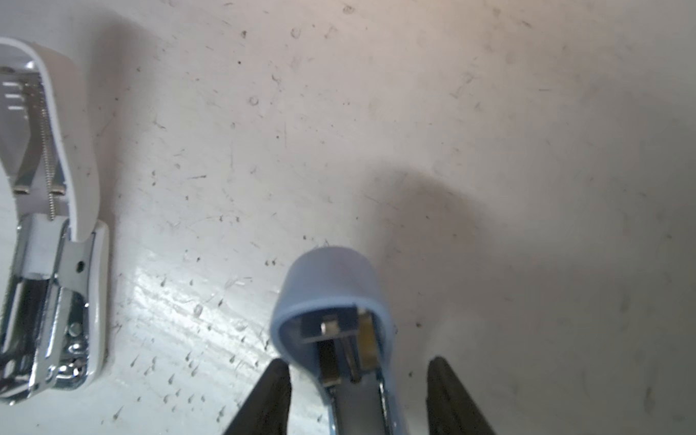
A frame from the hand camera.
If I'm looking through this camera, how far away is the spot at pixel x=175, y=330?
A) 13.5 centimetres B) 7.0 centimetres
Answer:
A
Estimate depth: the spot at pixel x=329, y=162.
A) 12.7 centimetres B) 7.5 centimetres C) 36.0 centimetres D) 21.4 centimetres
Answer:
A
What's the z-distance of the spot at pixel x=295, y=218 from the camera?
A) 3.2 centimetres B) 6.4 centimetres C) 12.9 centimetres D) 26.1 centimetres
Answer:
C
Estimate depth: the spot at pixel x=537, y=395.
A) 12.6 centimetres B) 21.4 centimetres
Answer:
A
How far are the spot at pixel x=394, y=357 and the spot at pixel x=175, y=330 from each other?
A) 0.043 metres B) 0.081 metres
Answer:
B
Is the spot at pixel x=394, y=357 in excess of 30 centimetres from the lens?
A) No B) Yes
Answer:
A
